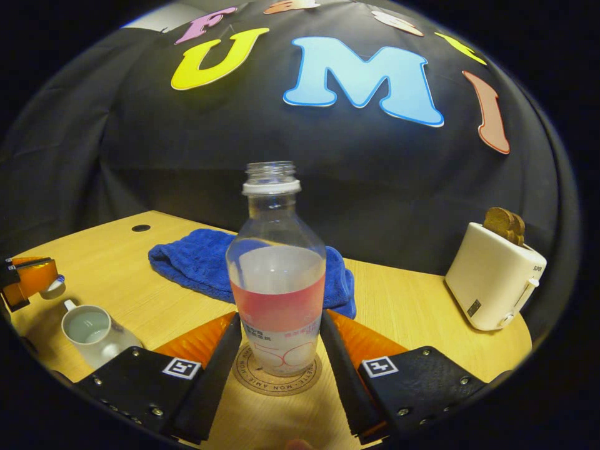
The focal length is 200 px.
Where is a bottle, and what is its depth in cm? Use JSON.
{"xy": [277, 250], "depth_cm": 9.8}
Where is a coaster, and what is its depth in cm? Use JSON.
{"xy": [246, 363], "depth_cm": 14.8}
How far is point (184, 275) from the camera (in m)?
0.281
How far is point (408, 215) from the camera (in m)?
0.360
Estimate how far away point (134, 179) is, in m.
0.619
